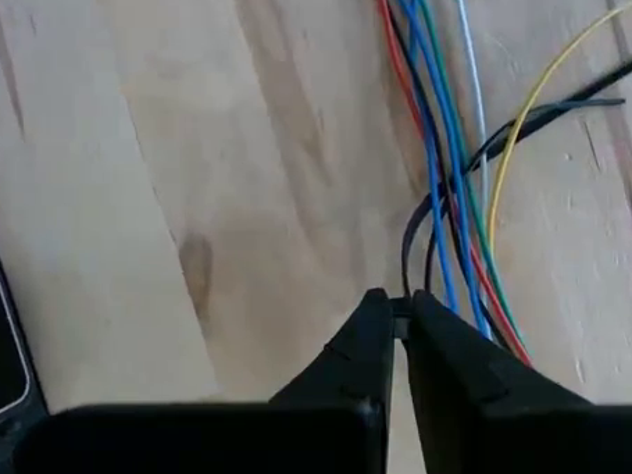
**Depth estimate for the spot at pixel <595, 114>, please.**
0.176 metres

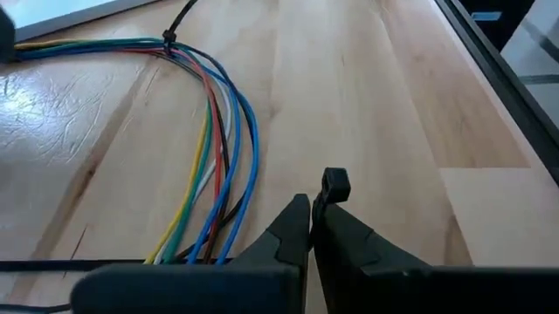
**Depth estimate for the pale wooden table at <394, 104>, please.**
0.173 metres

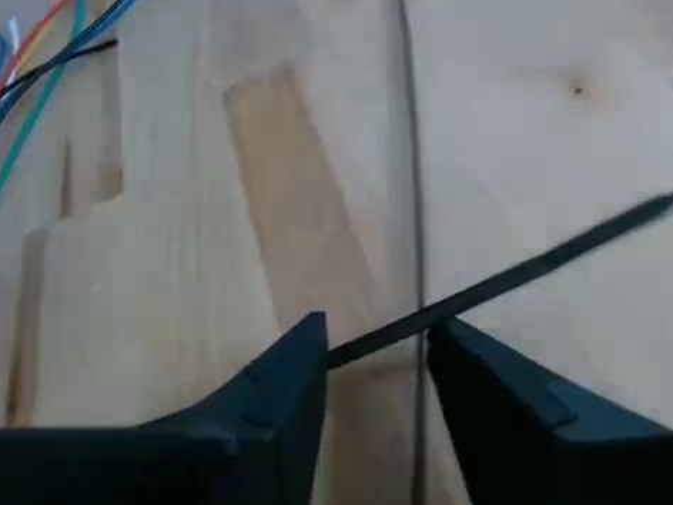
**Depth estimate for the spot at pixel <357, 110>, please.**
0.164 metres

